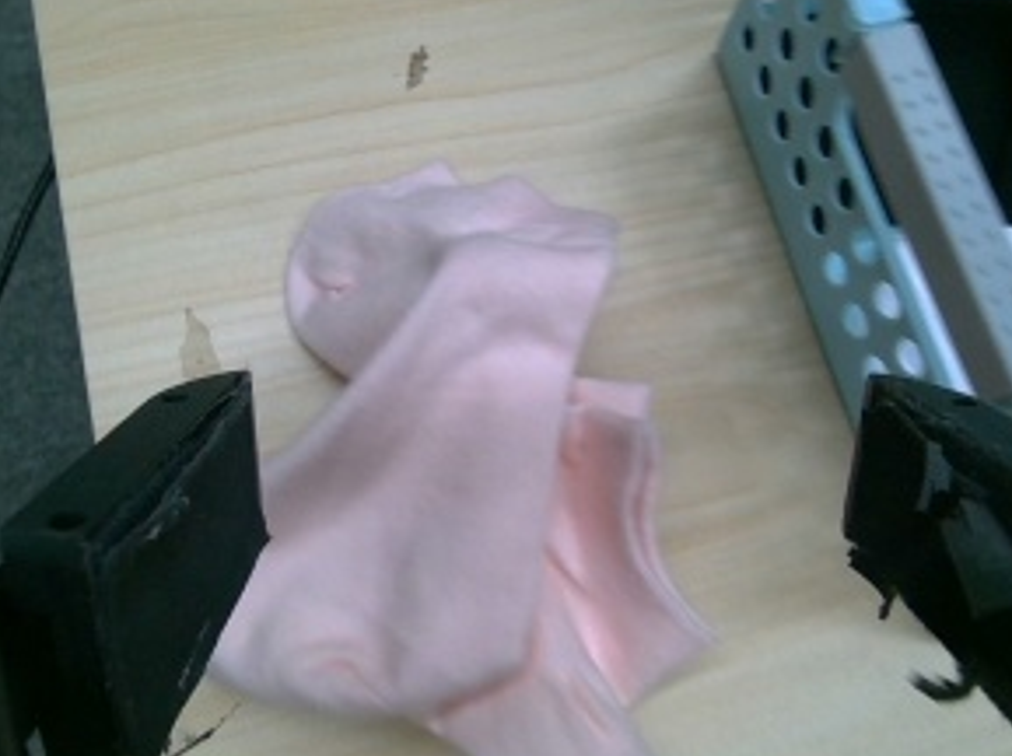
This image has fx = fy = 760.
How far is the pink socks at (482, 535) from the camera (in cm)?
20.7
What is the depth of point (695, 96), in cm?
24.4
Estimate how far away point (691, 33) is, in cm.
25.0
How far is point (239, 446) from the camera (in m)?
0.09
